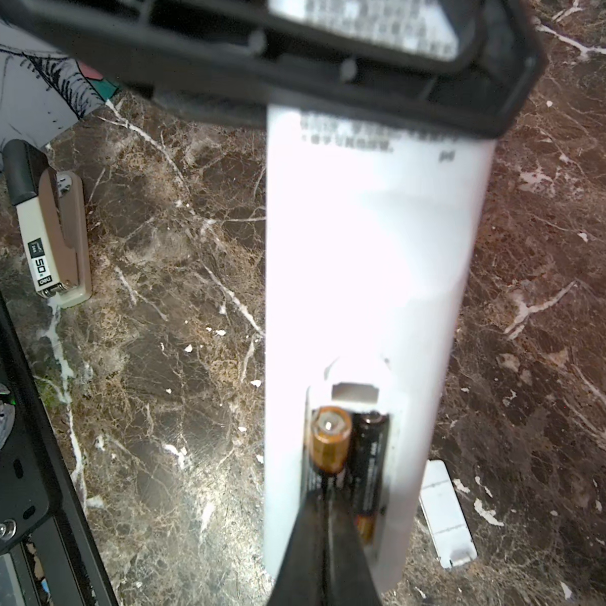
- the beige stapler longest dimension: 0.149 m
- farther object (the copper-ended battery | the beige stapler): the beige stapler
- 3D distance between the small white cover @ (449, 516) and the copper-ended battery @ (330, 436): 0.203 m
